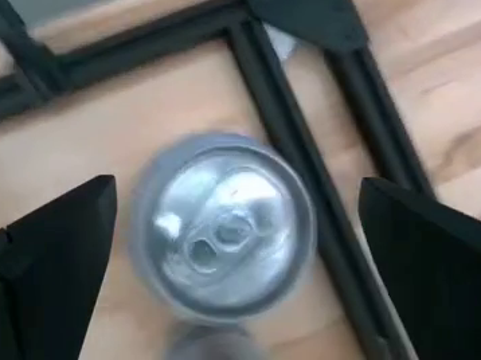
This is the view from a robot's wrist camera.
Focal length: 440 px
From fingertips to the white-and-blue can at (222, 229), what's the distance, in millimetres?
The white-and-blue can at (222, 229) sits 25 mm from the gripper's fingertips.

